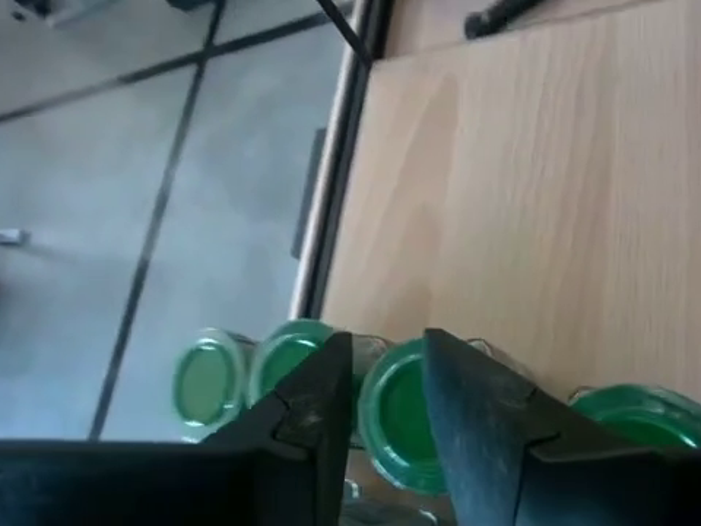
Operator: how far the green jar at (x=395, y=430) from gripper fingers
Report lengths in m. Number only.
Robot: 0.039
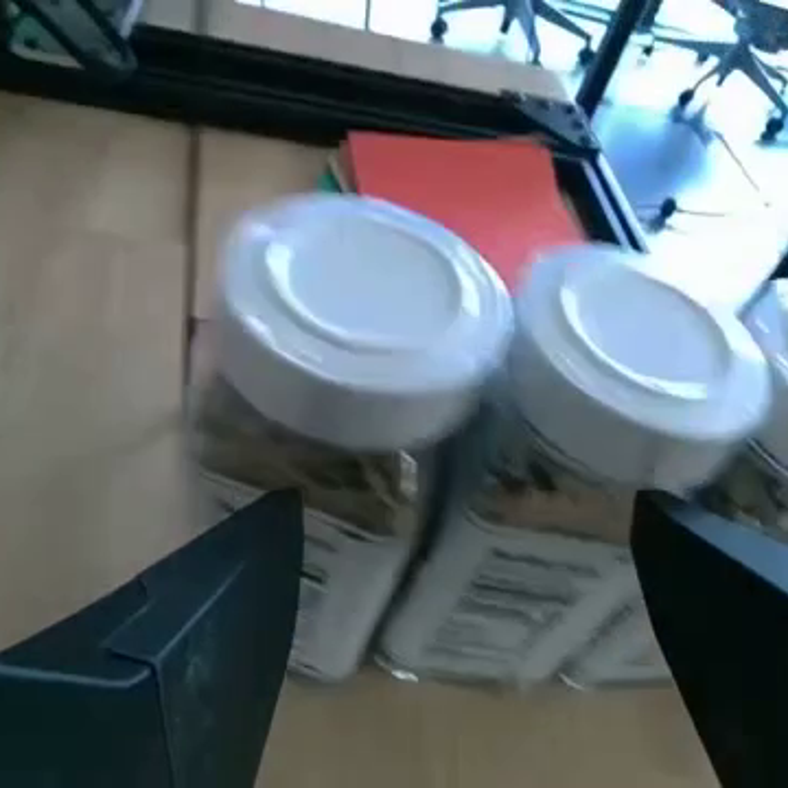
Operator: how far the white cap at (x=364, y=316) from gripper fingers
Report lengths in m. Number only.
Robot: 0.035
